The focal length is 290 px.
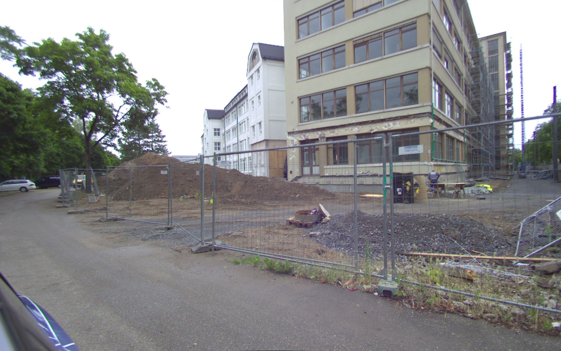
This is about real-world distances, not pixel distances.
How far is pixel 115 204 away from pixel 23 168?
115 ft

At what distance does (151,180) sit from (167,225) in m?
13.5

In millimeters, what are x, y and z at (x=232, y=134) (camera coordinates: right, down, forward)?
(-10962, -9827, 72922)

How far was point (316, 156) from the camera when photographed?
109 ft

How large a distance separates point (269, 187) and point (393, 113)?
12.3m

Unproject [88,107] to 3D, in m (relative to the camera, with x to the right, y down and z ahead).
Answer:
(-11.80, -4.08, 18.32)

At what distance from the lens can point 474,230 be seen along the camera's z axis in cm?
581

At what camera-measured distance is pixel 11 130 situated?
25240 millimetres

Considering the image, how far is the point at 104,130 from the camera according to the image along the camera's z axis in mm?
22346

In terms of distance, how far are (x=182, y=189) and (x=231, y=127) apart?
53577mm

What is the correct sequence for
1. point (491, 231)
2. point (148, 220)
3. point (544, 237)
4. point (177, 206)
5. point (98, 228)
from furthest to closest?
point (177, 206) → point (148, 220) → point (98, 228) → point (491, 231) → point (544, 237)

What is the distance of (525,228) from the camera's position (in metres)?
6.60

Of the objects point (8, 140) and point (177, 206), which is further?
point (8, 140)

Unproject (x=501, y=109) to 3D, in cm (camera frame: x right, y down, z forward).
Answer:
(4660, -1304, 6033)

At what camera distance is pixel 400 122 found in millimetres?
22648

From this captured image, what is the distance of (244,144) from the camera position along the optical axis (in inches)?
2485

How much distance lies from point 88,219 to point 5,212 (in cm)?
706

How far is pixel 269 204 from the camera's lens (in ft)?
50.4

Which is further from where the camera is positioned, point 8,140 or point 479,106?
point 479,106

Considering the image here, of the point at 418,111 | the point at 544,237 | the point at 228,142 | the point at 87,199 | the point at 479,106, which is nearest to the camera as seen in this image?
the point at 544,237

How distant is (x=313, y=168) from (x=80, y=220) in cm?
2031

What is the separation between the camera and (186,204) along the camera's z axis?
16720mm

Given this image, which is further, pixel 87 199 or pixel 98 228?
pixel 87 199
